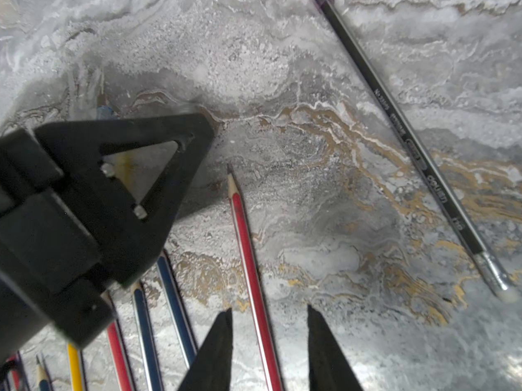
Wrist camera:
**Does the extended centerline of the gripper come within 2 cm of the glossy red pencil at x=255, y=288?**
No

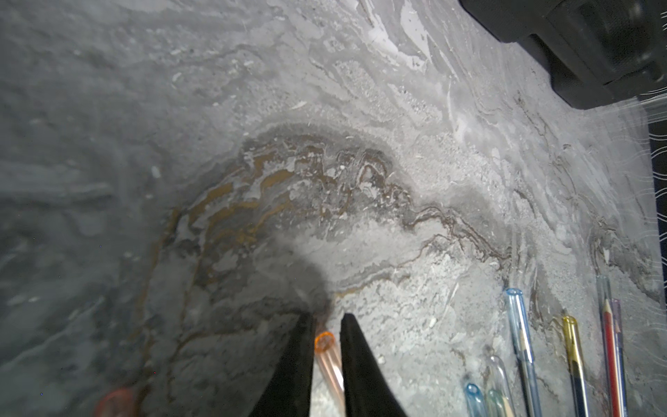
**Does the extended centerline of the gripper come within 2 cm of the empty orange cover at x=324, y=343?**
Yes

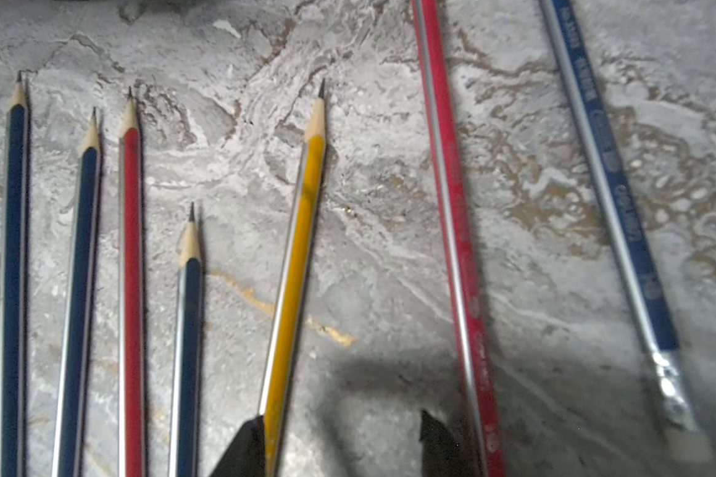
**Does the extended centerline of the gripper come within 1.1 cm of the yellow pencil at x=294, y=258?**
No

